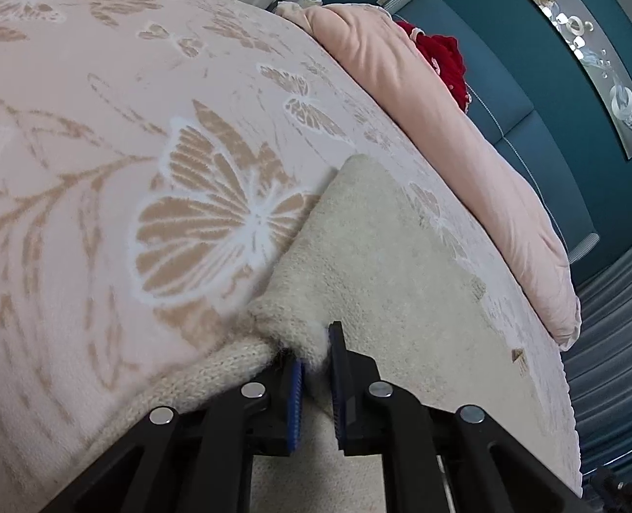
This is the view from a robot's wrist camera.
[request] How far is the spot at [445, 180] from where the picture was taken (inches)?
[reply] That's 28.6 inches.
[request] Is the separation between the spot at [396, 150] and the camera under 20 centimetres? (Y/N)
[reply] N
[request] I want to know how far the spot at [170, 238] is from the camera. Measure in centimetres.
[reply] The depth is 10.3 centimetres.
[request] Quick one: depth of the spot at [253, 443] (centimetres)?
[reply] Roughly 6.2 centimetres.
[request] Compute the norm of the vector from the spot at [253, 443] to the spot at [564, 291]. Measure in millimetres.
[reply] Best guess: 1531 millimetres.
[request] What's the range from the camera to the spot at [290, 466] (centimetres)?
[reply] Depth: 8.3 centimetres.
